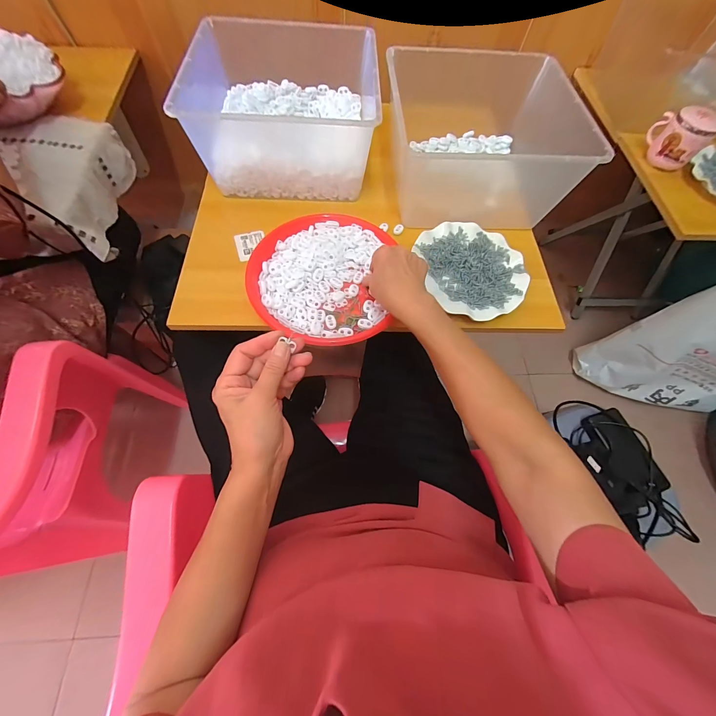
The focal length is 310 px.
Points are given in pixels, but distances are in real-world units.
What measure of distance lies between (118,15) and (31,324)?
695mm

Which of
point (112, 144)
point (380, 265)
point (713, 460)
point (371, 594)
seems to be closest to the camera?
point (371, 594)

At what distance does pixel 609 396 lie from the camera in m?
0.918

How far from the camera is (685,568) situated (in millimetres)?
900

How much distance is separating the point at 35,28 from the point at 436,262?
3.228 feet

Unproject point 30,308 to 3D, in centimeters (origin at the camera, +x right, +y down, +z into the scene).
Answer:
(-52.6, -8.0, 49.1)

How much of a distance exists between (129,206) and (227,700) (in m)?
1.197

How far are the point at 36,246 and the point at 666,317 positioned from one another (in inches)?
50.79

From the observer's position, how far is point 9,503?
35.0cm

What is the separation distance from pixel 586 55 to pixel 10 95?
3.839ft

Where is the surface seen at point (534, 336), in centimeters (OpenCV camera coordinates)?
(60.0, -7.2, 103.8)

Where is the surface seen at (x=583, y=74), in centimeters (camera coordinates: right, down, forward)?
(53.7, -67.6, 72.9)

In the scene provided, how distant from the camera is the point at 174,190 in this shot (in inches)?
39.55

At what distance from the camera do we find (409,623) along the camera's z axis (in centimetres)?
22.0

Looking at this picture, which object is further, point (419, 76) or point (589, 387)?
point (589, 387)

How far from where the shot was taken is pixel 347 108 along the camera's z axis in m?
0.578

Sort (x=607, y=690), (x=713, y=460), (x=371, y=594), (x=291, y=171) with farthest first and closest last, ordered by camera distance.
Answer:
(x=713, y=460) → (x=291, y=171) → (x=371, y=594) → (x=607, y=690)

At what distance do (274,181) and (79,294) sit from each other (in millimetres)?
401

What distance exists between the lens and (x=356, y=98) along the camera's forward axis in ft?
1.928

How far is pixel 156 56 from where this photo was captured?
0.712 meters

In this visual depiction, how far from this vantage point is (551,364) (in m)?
1.000

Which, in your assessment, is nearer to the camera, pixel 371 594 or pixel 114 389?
pixel 371 594

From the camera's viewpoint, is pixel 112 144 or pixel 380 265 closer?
pixel 380 265
